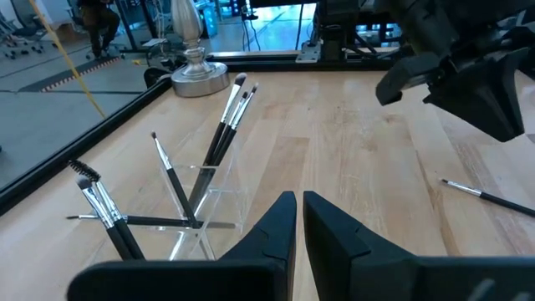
1. How close are the fingertips to the dark handle at (x=519, y=208), distance-wise in mm? Roughly is fine.
296 mm from the fingertips.
2. How close are the fingertips to the silver ferrule at (x=89, y=193), distance-wise in mm? Roughly is fine.
146 mm from the fingertips.
3. How close are the fingertips to the brush at (x=493, y=199), distance-wise in mm? Roughly is fine.
291 mm from the fingertips.
